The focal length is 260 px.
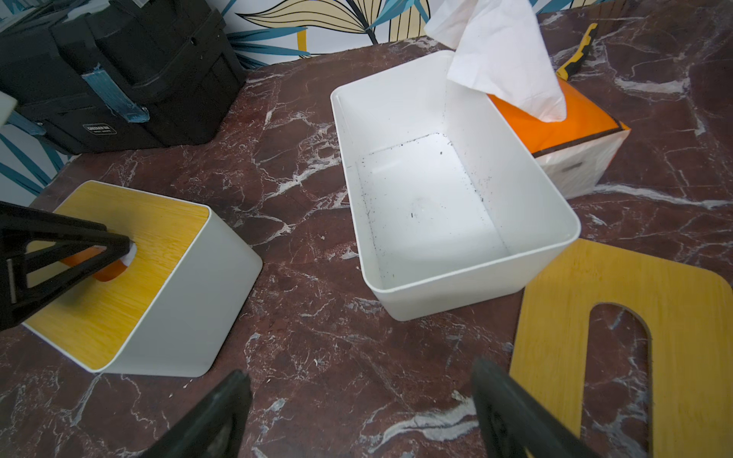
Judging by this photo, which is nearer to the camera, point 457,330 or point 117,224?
point 457,330

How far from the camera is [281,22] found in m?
0.50

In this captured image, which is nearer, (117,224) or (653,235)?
(653,235)

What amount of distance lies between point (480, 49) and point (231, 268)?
0.905 ft

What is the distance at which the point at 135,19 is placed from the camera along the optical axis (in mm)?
324

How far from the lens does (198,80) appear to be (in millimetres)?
410

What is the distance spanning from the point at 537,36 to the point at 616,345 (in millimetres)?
216

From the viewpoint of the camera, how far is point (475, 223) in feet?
0.86

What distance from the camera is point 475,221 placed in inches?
10.32

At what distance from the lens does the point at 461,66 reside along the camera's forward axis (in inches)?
7.93

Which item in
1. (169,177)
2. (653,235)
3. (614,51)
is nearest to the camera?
(653,235)

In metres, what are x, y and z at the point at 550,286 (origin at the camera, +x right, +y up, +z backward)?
(0.161, -0.048, -0.217)

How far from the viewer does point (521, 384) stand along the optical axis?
19.0 cm

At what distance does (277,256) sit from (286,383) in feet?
0.40

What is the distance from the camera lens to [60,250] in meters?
0.21

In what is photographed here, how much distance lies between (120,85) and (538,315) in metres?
0.55

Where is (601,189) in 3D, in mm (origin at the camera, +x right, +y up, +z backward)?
(235, 32, -249)
